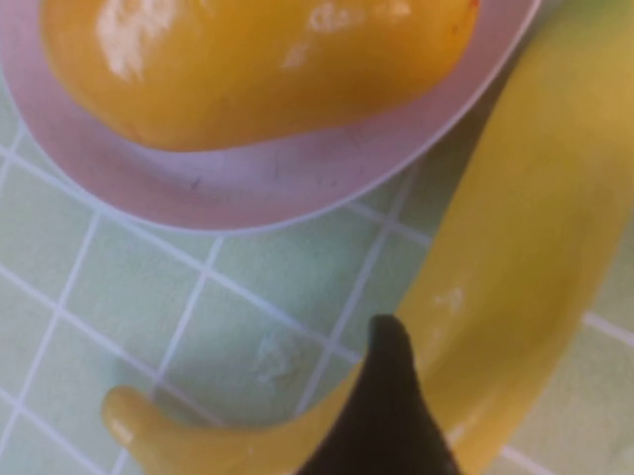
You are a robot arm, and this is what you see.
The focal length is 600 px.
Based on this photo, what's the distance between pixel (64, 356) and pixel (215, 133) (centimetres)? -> 12.9 cm
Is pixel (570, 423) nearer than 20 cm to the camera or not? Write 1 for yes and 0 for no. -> 1
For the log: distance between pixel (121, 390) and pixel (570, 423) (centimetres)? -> 15.1 cm
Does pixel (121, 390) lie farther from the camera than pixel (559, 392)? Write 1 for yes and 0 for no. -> 1
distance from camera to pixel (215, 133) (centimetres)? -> 17.0 cm
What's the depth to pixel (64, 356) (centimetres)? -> 24.5 cm
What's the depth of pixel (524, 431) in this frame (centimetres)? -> 15.8 cm
